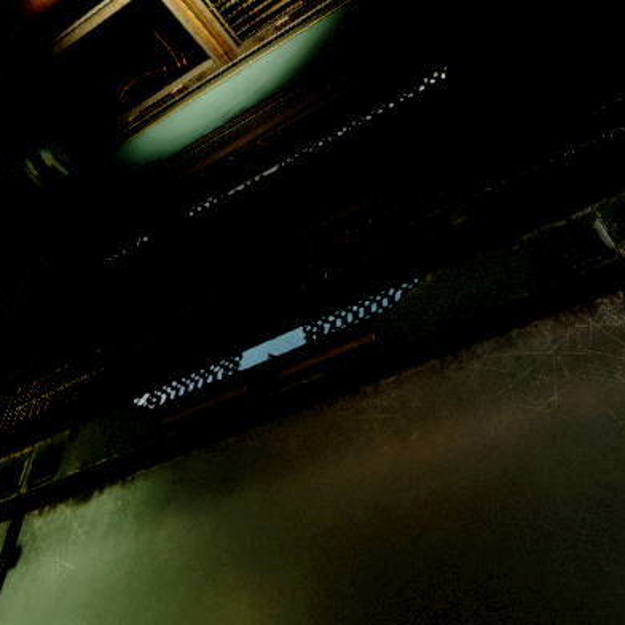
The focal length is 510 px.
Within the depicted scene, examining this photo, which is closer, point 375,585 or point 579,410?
point 579,410

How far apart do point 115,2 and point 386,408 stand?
11.5 ft

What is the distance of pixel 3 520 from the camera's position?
3481 mm

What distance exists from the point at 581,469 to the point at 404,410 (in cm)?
72

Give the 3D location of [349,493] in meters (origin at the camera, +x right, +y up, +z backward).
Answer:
(0.17, -0.72, -2.22)

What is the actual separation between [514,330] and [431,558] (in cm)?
91

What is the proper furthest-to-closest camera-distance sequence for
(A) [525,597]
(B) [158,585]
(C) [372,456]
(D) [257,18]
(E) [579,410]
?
(D) [257,18] > (B) [158,585] > (C) [372,456] > (E) [579,410] > (A) [525,597]

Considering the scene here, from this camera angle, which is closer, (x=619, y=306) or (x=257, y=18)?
(x=619, y=306)

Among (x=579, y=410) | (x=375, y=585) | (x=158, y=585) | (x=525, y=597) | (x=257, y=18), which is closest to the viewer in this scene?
(x=525, y=597)

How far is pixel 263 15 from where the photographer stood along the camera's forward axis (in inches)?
147

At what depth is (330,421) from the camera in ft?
7.99

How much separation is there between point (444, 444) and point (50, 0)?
13.4ft

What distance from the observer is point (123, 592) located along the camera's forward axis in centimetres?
267

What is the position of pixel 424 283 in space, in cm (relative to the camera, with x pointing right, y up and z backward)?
(56, 15, -244)

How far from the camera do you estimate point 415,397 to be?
2.24 meters

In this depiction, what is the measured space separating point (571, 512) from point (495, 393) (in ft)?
1.59

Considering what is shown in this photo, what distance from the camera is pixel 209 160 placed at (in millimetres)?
3642

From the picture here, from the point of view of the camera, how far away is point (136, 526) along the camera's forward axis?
9.26 ft

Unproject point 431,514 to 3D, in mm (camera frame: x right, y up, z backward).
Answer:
(456, -733, -1987)

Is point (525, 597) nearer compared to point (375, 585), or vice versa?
point (525, 597)

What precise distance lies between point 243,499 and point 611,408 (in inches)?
64.2

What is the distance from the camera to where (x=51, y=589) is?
116 inches

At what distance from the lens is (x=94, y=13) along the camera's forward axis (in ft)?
12.1
